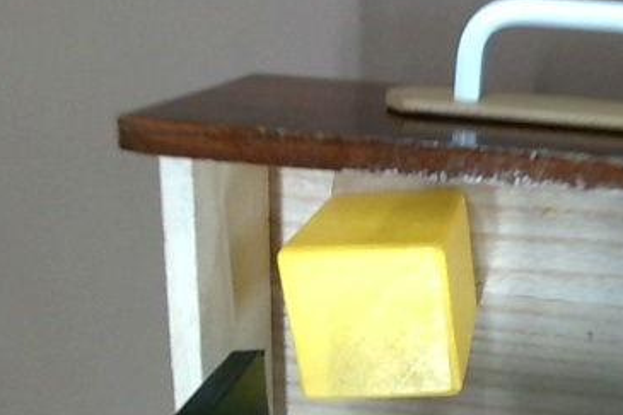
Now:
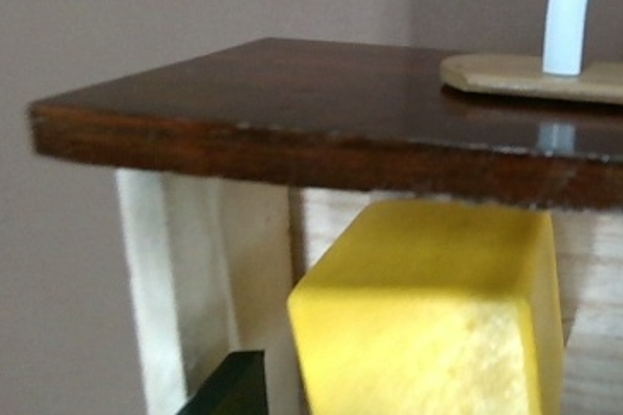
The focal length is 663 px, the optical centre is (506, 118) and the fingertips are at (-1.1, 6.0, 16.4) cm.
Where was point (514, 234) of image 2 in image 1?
[438, 210]
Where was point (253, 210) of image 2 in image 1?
[246, 200]
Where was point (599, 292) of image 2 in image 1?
[502, 261]
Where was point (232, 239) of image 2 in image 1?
[232, 219]
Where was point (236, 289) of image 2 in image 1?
[233, 257]
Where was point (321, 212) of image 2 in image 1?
[294, 205]
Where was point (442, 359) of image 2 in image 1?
[386, 293]
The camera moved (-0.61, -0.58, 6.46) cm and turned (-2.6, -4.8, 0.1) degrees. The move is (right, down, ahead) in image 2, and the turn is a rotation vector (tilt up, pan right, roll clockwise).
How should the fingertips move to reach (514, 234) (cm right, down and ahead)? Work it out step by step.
Same point in image 1: (438, 210)
Lens distortion: small
Corrected for the turn = (438, 210) rotated by (2.6, 4.8, -0.1) degrees = (494, 179)
Disparity in y = 179 - 234 = -55 px
Pixels from centre = 179 - 118 = 61 px
Depth = (focal length * move down - pixels from centre * move ahead) / disparity = (663 * (-0.58) - 61 * 6.46) / (-55) = (-384.54 - 394.06) / (-55) = -778.6 / (-55) = 14.2 cm
Right of the camera = (x - centre x) * depth / focal length = (514 - 506) * 14.2 / 663 = 0.2 cm
Down from the camera = (y - centre y) * depth / focal length = (234 - 118) * 14.2 / 663 = 2.5 cm
From the fingertips = (right, down, depth) - fingertips = (0.2, 2.5, 14.2) - (-1.1, 6.0, 16.4) = (1.3, -3.5, -2.2) cm
Between the fingers? no
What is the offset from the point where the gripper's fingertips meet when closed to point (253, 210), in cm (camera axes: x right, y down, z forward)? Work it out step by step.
Same point in image 1: (246, 200)
Lens distortion: small
Corrected for the turn = (246, 200) rotated by (2.6, 4.8, -0.1) degrees = (309, 168)
Disparity in x = 309 - 253 = 56 px
Pixels from centre = 309 - 506 = -197 px
Depth = (focal length * move right - pixels from centre * move ahead) / disparity = (663 * (-0.61) - (-197) * 6.46) / 56 = (-404.43 - (-1272.62)) / 56 = 868.19 / 56 = 15.5 cm
Right of the camera = (x - centre x) * depth / focal length = (253 - 506) * 15.5 / 663 = -5.9 cm
Down from the camera = (y - centre y) * depth / focal length = (210 - 118) * 15.5 / 663 = 2.2 cm
From the fingertips = (right, down, depth) - fingertips = (-5.9, 2.2, 15.5) - (-1.1, 6.0, 16.4) = (-4.8, -3.8, -0.9) cm
Between the fingers? no
